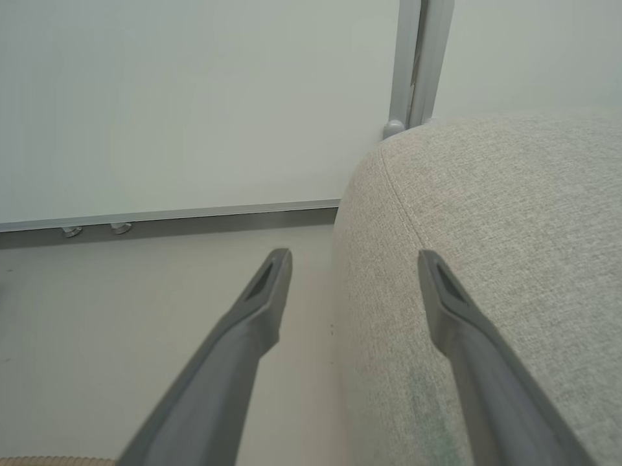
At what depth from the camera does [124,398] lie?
0.46 metres

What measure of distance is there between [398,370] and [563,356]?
0.07 m

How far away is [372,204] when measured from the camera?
248 millimetres

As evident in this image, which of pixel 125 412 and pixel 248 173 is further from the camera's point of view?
pixel 248 173

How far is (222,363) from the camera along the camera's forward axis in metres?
0.07

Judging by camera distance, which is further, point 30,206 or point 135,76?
point 30,206

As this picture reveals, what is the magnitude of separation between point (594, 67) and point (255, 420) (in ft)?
2.63

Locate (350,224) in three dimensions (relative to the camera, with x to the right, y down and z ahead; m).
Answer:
(0.035, -0.008, 0.276)

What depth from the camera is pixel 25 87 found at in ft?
1.72

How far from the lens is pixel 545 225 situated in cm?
15.2

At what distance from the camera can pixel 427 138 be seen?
26.6cm

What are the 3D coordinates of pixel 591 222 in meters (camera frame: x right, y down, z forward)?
(0.143, -0.006, 0.146)

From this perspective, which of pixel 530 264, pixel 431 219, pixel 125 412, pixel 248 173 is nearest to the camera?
pixel 530 264

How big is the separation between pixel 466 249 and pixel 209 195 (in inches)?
22.62

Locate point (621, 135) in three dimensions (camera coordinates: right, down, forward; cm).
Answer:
(23.0, -7.4, 21.1)

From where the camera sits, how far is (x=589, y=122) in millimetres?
236

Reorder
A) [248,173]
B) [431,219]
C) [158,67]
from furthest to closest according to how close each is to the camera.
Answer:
1. [248,173]
2. [158,67]
3. [431,219]

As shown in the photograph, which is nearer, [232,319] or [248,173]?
[232,319]

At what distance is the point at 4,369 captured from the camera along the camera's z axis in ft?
1.67

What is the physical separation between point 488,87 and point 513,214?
48.9 cm

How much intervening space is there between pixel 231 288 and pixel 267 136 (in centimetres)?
28.8

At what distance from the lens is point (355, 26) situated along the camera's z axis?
0.49m

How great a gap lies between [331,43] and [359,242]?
1.285 feet
